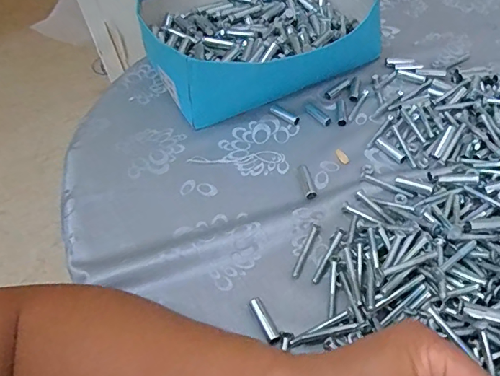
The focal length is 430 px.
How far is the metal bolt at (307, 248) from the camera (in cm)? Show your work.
Opposite edges: (317, 224), (293, 278)
Real size ≈ 5.5 cm
Apparent size = √((317 - 293)² + (278 - 224)²) = 59 px
Depth = focal length · real size / apparent size = 430 · 5.5 / 59 = 40.1 cm
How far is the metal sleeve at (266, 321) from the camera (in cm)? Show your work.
Opposite edges: (253, 298), (276, 342)
Real size ≈ 4.1 cm
Apparent size = √((276 - 253)² + (342 - 298)²) = 50 px
Depth = focal length · real size / apparent size = 430 · 4.1 / 50 = 35.3 cm
